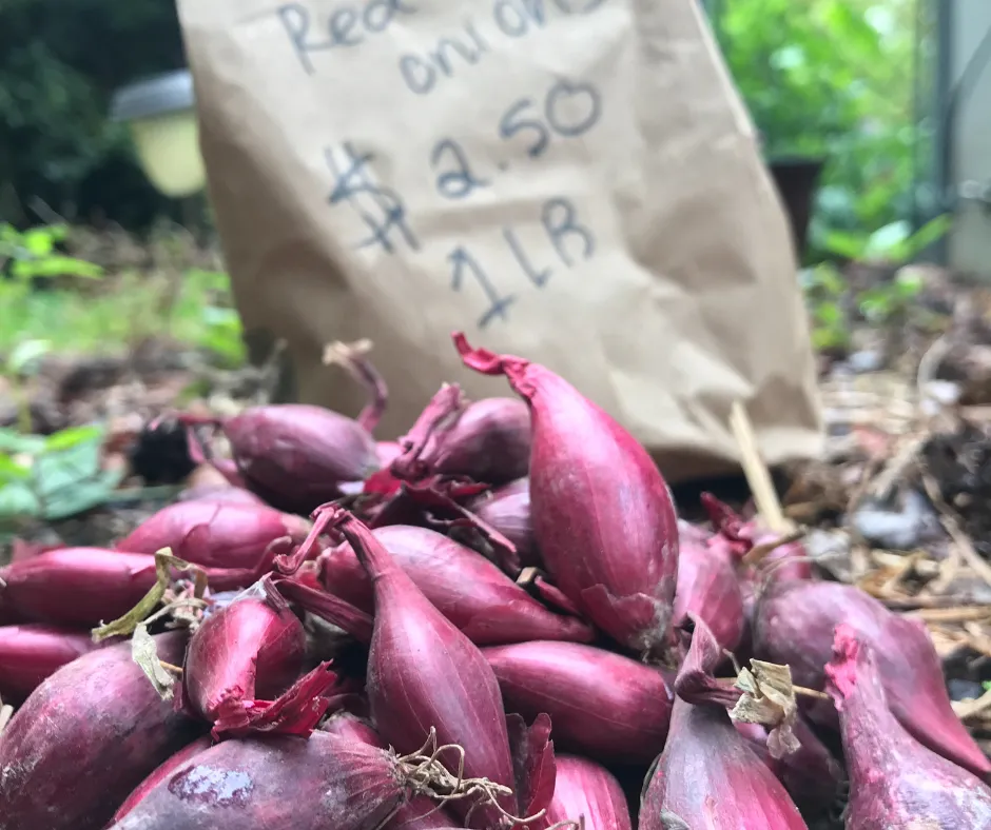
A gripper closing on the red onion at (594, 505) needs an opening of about 3.3 centimeters.
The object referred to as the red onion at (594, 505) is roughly 9.0 centimeters long.
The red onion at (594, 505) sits 31.5 centimeters from the camera.
